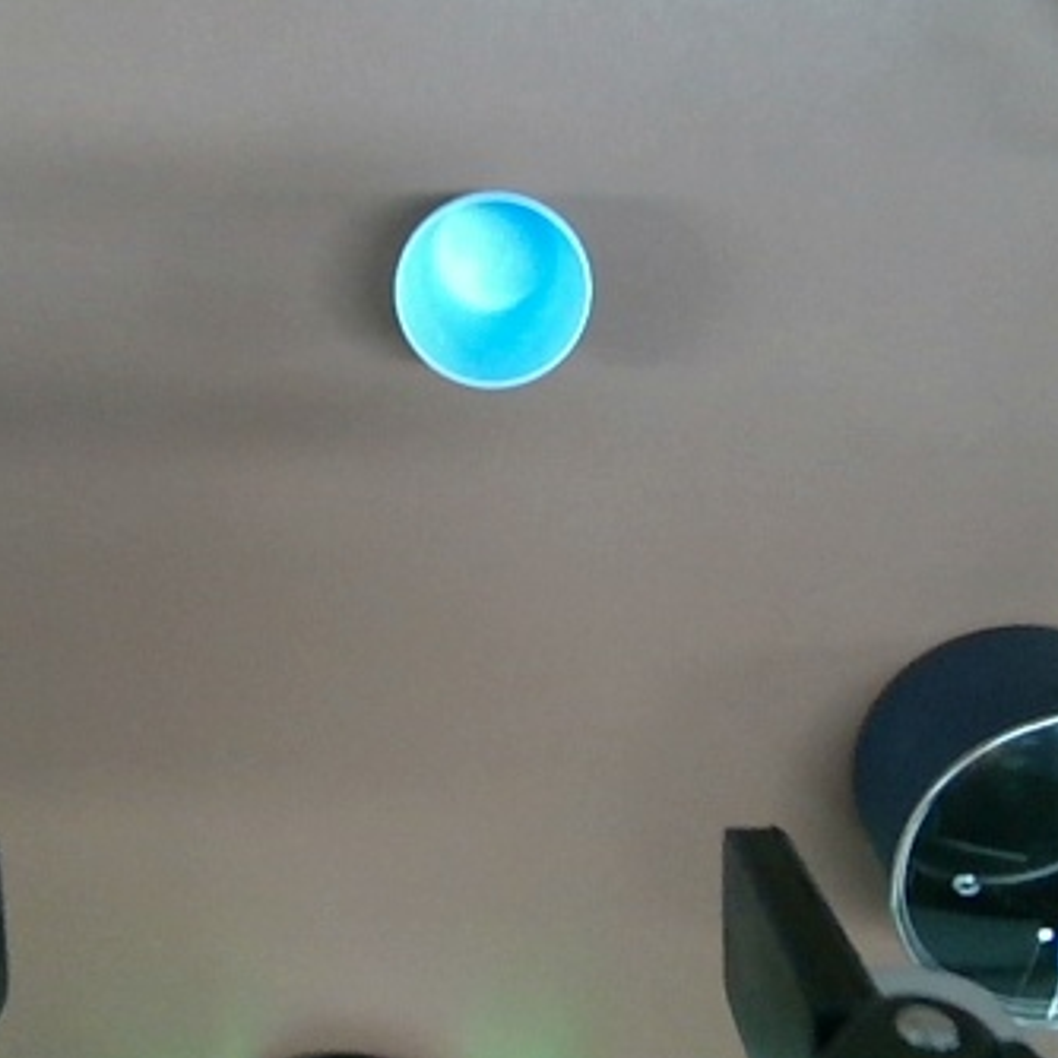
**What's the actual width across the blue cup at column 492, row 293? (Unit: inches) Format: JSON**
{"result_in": 3.4}

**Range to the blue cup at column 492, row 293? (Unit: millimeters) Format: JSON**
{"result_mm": 555}

